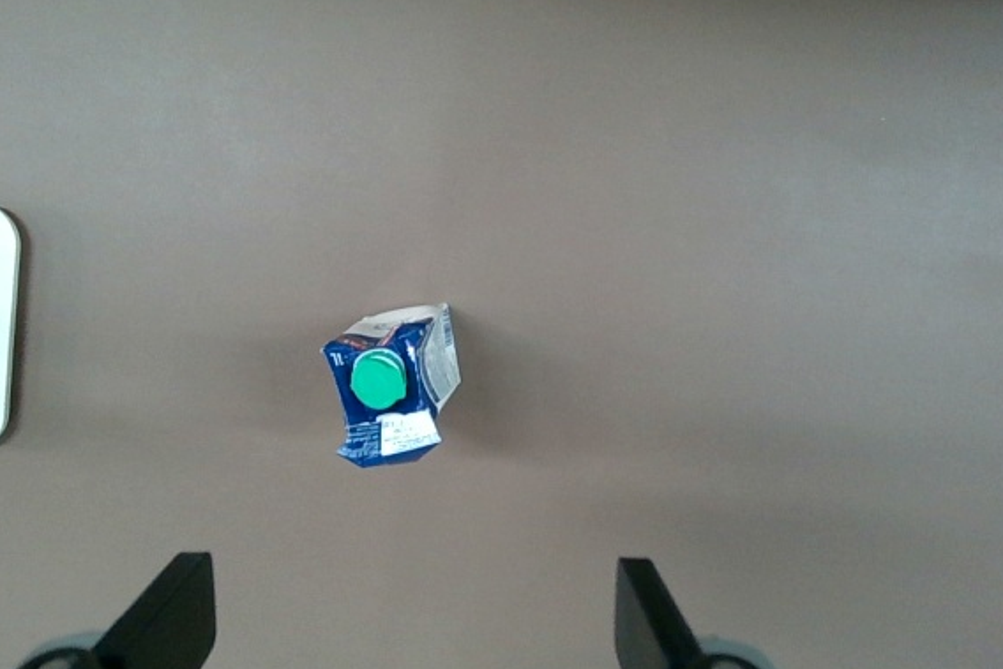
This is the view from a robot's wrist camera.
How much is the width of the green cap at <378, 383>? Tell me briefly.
From the image, the width of the green cap at <378, 383> is estimated at 3.2 cm.
